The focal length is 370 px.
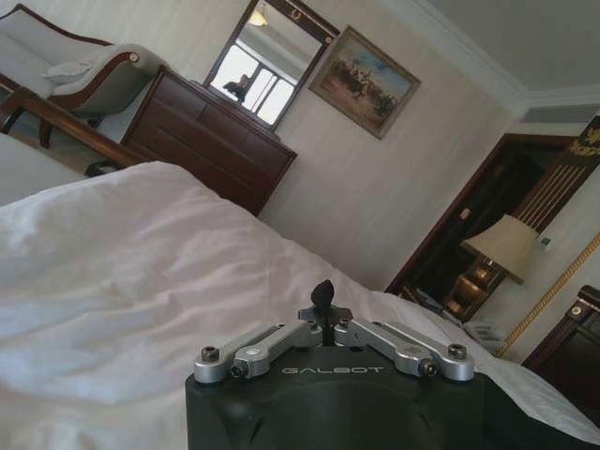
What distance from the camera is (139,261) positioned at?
0.672 metres

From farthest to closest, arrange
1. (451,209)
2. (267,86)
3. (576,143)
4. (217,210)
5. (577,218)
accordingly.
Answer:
(451,209)
(267,86)
(576,143)
(577,218)
(217,210)

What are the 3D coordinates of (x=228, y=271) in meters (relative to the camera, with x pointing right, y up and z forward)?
(-0.166, -0.093, 0.839)

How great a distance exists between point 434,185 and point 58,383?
348.5 centimetres

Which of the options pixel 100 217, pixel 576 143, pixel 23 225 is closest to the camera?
pixel 23 225

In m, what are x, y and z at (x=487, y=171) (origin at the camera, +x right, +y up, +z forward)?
(1.685, 0.539, 3.343)

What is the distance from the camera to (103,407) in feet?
1.293

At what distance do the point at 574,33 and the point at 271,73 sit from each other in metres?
2.109

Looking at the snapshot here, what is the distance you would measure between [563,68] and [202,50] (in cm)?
276.1

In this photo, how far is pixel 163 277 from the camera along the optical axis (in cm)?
67.8

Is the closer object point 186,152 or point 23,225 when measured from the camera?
point 23,225

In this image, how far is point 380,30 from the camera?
3053 millimetres

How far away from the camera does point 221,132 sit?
2.712m

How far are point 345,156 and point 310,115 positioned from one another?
1.536 ft

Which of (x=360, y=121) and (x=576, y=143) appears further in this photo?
(x=360, y=121)

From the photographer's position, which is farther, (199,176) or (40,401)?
(199,176)

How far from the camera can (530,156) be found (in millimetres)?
3110

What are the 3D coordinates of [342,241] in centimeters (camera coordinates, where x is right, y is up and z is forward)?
(39.3, -10.6, 353.8)

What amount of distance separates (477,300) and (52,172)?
2337 mm

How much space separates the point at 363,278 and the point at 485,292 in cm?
143.7

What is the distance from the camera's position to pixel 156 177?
1.091 metres

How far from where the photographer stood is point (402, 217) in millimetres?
3535

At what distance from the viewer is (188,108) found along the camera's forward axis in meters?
2.644
